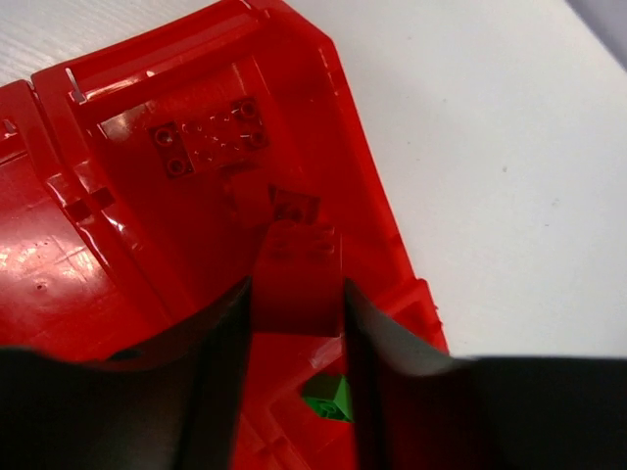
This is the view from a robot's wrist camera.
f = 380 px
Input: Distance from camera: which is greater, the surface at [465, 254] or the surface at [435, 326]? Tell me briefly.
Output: Looks like the surface at [465, 254].
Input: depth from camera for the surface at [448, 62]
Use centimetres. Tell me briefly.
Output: Maybe 28 centimetres.
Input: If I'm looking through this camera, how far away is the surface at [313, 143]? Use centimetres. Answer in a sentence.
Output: It's about 22 centimetres away.
